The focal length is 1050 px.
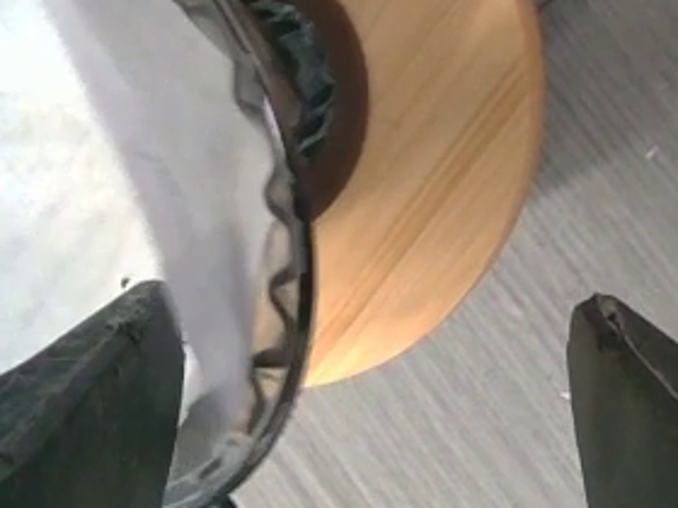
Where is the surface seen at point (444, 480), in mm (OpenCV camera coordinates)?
(32, 66, 313)

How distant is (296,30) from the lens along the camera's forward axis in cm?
19.4

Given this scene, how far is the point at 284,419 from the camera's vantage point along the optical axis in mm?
146

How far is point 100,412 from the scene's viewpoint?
112mm

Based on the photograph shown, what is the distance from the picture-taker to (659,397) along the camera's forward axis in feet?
0.333

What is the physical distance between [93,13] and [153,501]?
0.201 ft

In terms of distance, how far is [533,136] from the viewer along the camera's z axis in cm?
18.2

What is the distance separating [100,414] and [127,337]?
15 millimetres

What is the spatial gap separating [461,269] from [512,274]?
0.323 feet

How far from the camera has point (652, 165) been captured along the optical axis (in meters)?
0.264

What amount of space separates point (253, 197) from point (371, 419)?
0.629ft

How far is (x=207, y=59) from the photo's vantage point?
131mm

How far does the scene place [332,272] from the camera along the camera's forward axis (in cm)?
20.3

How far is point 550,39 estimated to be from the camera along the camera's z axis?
0.875 feet

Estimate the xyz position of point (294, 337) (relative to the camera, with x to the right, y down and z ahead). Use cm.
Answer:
(-0.6, 1.1, 14.2)

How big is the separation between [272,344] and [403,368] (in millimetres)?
171

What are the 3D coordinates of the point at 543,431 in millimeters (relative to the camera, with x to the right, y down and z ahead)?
(58, 50, 296)
